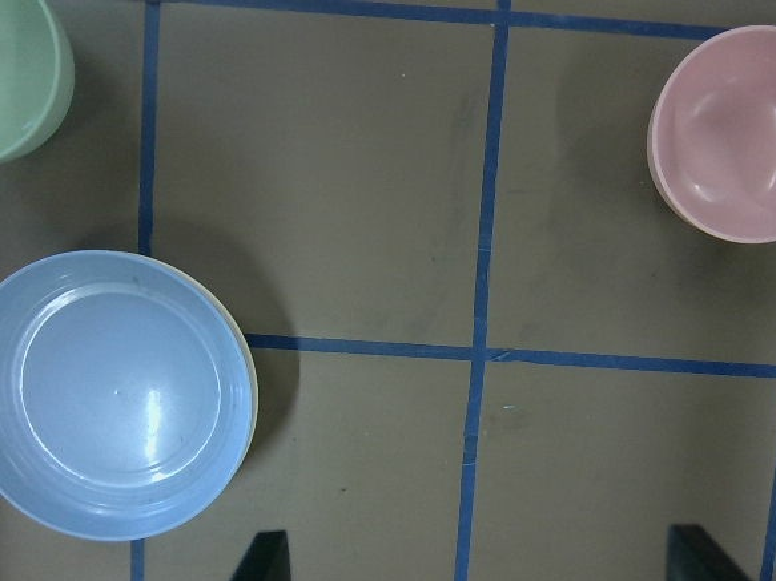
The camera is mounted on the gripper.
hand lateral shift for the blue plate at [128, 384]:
23.3 cm to the left
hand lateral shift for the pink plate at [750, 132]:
21.5 cm to the right
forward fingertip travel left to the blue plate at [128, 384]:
29.1 cm
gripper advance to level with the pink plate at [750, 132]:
29.0 cm
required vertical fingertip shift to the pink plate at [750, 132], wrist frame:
16.5 cm up
